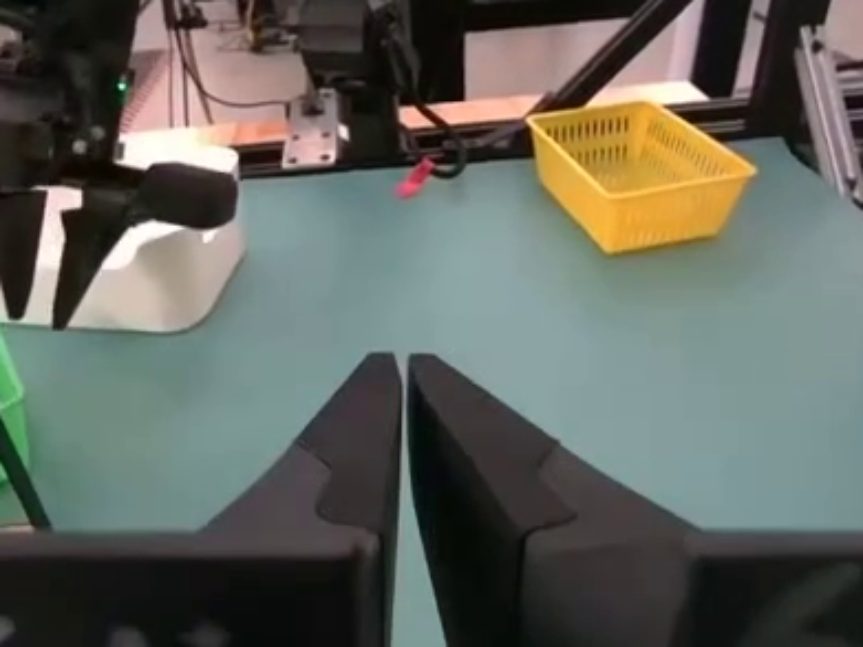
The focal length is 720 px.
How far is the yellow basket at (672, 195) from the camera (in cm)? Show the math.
True size ~ 13.7 cm
Edge pixels: (546, 189), (739, 157)
Size in pixels = sqrt((739 - 546)**2 + (189 - 157)**2) = 196 px
Distance from the camera = focal length * true size / size in pixels = 720 * 13.7 / 196 = 50.3 cm
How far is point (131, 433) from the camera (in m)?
0.407
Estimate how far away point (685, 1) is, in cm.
56.5
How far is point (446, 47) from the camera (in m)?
0.991
